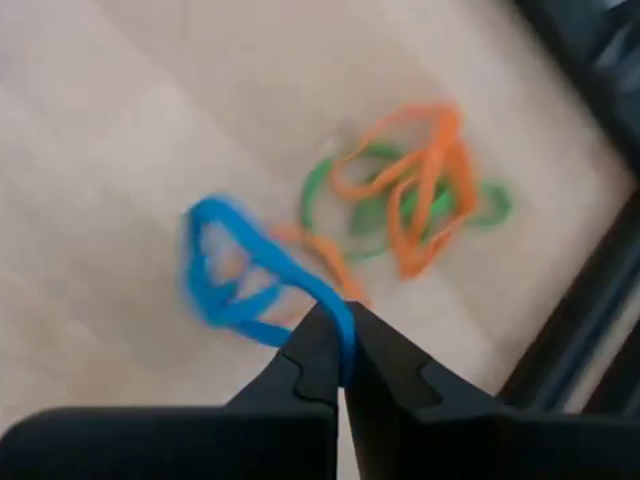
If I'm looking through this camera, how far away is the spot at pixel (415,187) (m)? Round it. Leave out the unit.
0.20
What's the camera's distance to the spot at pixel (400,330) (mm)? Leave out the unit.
208
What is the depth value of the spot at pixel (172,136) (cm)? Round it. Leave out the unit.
17
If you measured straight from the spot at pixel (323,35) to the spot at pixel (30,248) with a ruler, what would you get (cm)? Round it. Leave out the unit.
15
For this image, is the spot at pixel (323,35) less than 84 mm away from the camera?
no
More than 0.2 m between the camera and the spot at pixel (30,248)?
no
